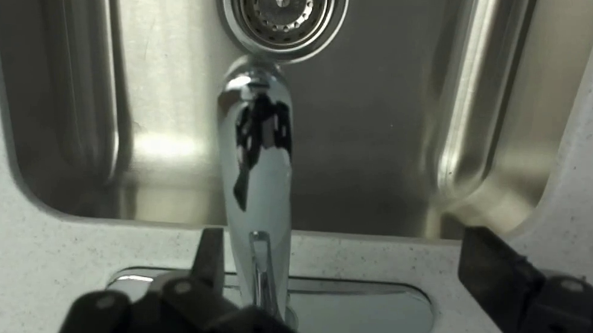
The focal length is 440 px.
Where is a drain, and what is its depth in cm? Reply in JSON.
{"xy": [284, 2], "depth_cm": 41.7}
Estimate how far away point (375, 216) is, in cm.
43.2
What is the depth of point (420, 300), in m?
0.337
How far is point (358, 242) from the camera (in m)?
0.326
